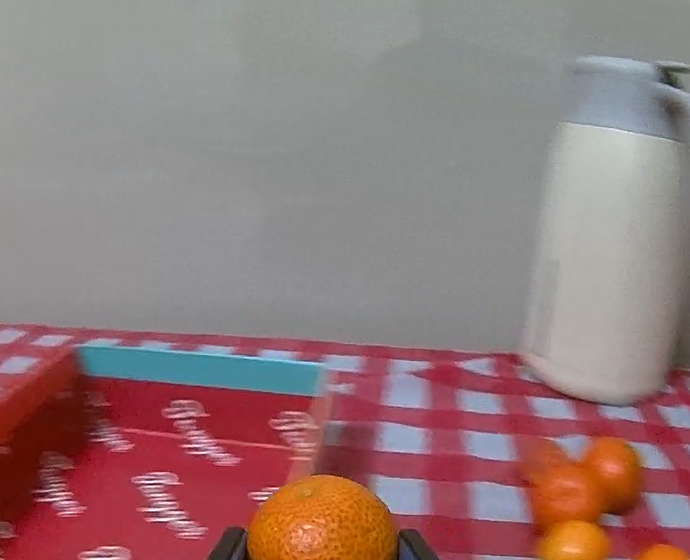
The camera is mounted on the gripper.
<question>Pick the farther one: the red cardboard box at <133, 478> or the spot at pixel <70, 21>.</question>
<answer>The spot at pixel <70, 21>.</answer>
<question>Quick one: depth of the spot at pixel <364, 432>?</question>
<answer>37 cm.</answer>
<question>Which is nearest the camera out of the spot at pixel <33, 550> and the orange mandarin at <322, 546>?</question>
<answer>The orange mandarin at <322, 546>.</answer>
